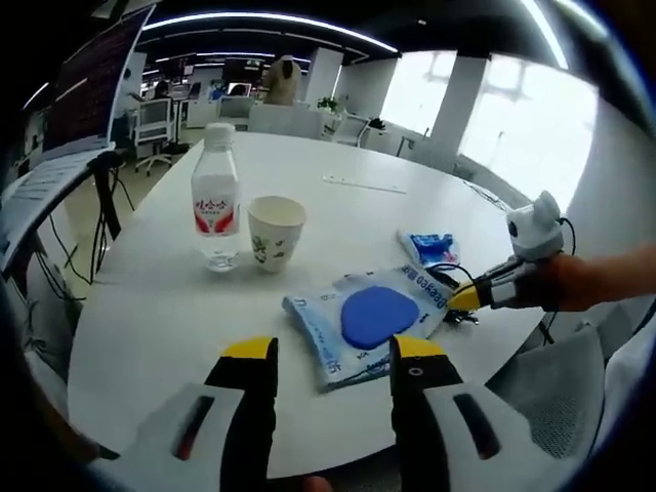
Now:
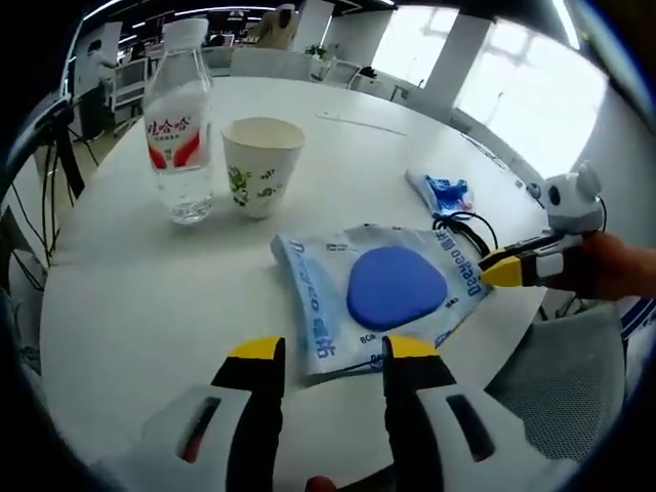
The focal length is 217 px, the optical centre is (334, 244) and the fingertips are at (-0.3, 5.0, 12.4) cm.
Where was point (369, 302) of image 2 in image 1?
[358, 329]
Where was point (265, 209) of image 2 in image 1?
[278, 265]
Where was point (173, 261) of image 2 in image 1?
[206, 299]
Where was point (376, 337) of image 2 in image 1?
[368, 353]
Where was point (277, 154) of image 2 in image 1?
[287, 229]
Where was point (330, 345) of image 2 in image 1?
[336, 364]
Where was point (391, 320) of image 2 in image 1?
[376, 340]
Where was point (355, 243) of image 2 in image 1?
[344, 289]
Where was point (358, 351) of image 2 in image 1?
[357, 365]
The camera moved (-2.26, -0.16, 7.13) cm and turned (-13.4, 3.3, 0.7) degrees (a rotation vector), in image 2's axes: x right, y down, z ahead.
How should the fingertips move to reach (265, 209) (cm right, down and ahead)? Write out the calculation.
Match in image 1: (278, 265)
Lens distortion: small
Without the rotation = (278, 265) rotated by (13.4, -3.3, -0.7) degrees = (264, 215)
Shift in y = 215 − 209 = 6 px, too small to triangulate
Depth by eye ≈ 19.3 cm
Right of the camera ≈ -6.3 cm
Down from the camera ≈ -3.3 cm
Offset = (right, down, depth) − fingertips = (-6.3, -3.3, 19.3) − (-0.3, 5.0, 12.4) = (-6.0, -8.3, 6.9) cm
Would closing now pinch that exact spot? no
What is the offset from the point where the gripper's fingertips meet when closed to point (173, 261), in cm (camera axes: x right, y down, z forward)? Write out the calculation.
Match in image 1: (206, 299)
Lens distortion: too large to triangulate
Depth by eye ≈ 14.5 cm
Right of the camera ≈ -13.4 cm
Down from the camera ≈ 1.4 cm
Offset = (right, down, depth) − fingertips = (-13.4, 1.4, 14.5) − (-0.3, 5.0, 12.4) = (-13.1, -3.6, 2.1) cm
Would closing now pinch that exact spot? no
